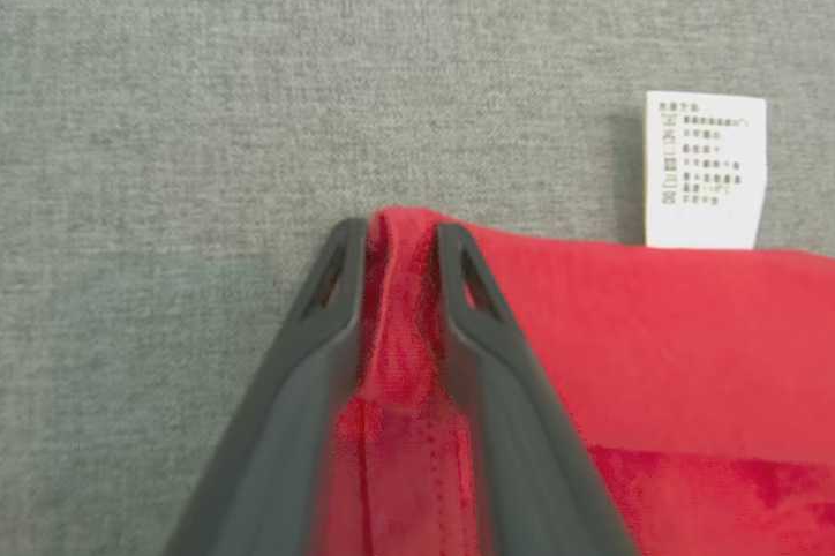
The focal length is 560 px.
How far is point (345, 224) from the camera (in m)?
0.097
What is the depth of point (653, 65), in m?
0.122
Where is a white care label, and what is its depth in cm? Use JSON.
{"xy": [704, 128], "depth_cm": 10.7}
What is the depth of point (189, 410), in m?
0.093
